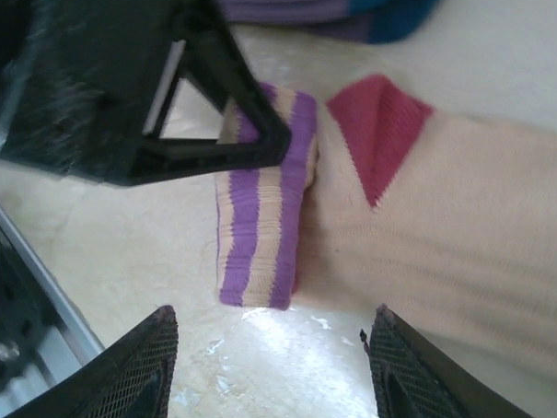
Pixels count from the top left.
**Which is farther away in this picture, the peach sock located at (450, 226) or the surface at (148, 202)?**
It would be the surface at (148, 202).

